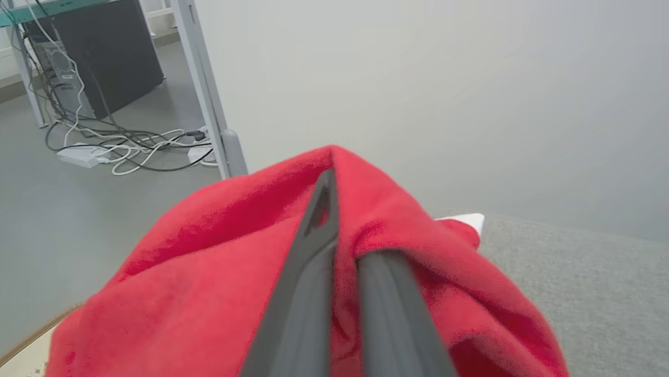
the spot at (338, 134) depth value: 675 mm
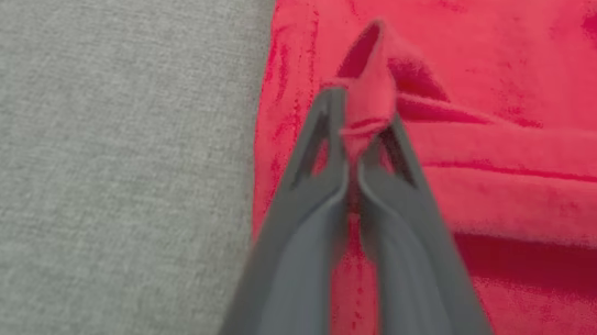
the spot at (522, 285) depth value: 144 mm
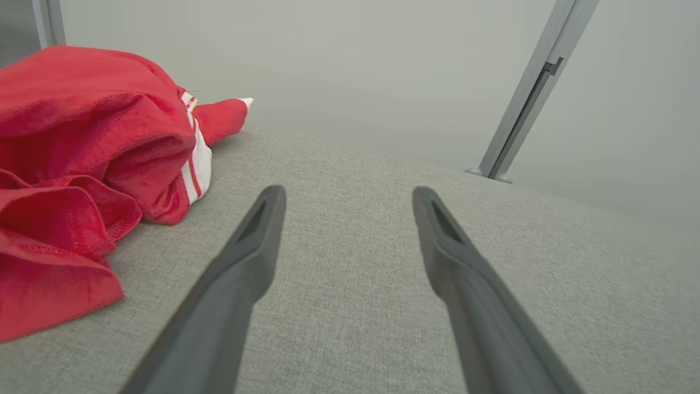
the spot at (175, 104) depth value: 247 mm
